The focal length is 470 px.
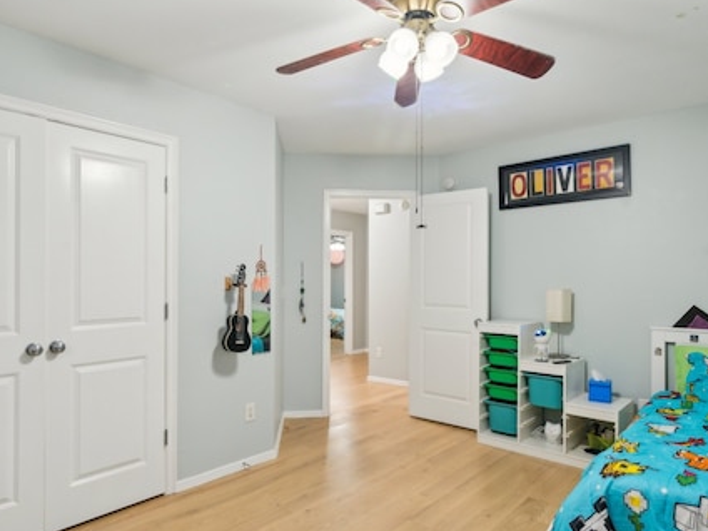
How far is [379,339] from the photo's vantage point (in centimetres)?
607

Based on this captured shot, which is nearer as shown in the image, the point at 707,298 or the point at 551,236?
the point at 707,298

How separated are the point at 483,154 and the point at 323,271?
6.03 feet

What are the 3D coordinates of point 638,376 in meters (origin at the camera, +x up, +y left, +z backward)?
(-0.82, -2.09, -3.39)

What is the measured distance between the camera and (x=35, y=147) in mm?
2341

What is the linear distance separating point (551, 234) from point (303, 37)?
259cm

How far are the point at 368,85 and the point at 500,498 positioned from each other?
2646 millimetres

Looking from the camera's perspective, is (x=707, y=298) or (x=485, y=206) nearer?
(x=707, y=298)

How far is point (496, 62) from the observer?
1949 mm

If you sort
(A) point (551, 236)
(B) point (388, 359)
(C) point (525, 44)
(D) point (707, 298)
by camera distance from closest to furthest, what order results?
(C) point (525, 44) < (D) point (707, 298) < (A) point (551, 236) < (B) point (388, 359)

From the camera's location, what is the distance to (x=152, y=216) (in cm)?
278

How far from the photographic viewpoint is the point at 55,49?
2.43 metres

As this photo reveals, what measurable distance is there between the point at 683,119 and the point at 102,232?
3.83m

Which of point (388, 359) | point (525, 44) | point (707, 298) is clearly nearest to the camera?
point (525, 44)

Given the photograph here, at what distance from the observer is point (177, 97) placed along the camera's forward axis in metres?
2.92

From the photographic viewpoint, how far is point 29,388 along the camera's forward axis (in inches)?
90.7

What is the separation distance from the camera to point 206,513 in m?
2.60

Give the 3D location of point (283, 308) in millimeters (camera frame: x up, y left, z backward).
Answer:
(-401, 663, -4373)

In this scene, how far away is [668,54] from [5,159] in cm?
340

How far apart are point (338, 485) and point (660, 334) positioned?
2.47 meters

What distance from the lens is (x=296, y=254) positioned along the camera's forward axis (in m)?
4.50

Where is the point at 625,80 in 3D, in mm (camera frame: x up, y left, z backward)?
(1110, -1636, -2830)

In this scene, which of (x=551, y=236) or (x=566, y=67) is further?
(x=551, y=236)
